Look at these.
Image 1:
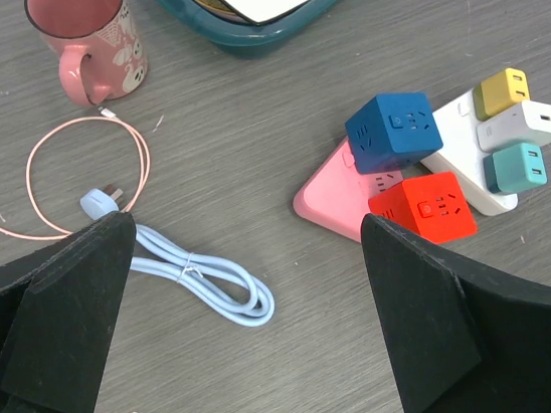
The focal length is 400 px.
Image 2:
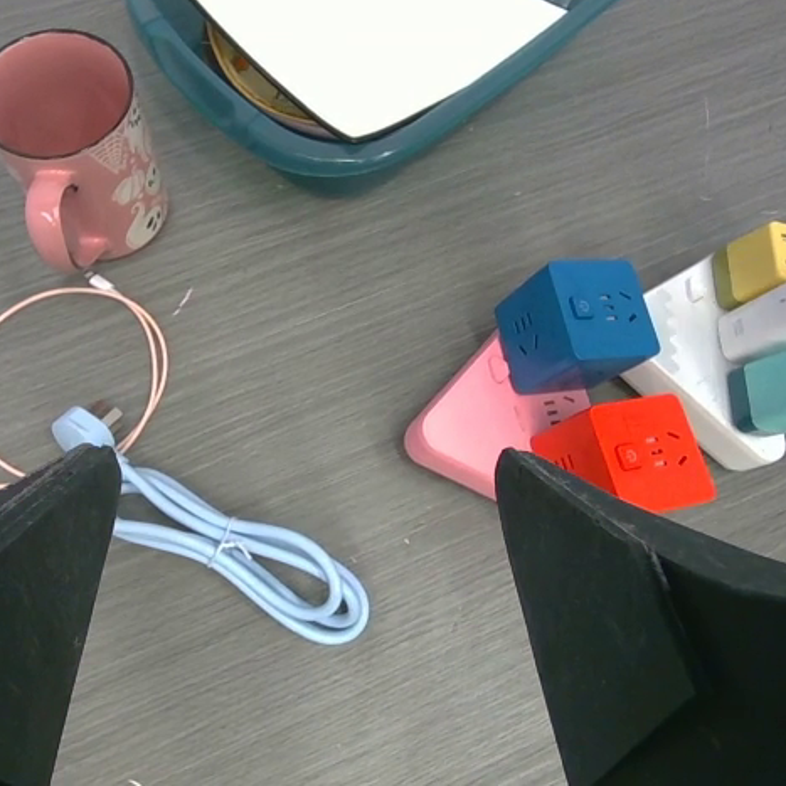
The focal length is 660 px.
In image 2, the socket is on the right.
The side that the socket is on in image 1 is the right.
